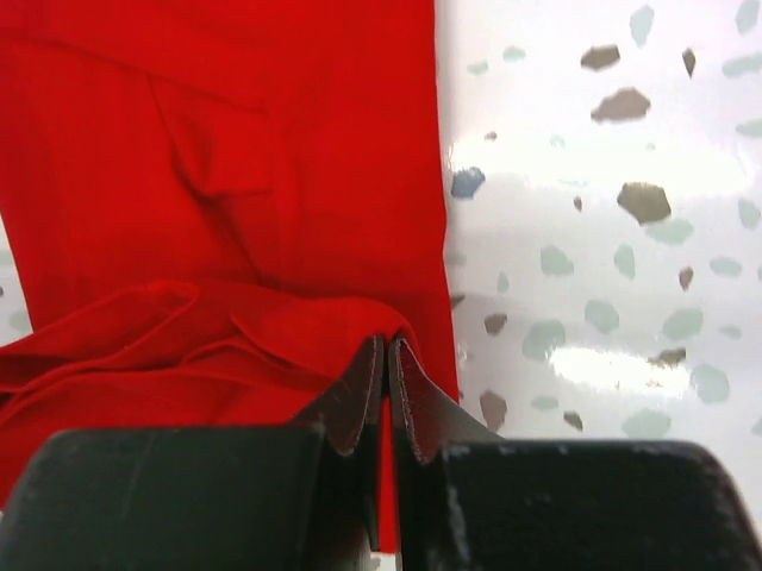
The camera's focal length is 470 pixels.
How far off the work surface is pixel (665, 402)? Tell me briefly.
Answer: Its height is 0 millimeters.
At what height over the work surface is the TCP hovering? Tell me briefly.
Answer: The tips are 67 millimeters up.
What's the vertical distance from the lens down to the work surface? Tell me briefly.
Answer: The camera is at 207 millimeters.
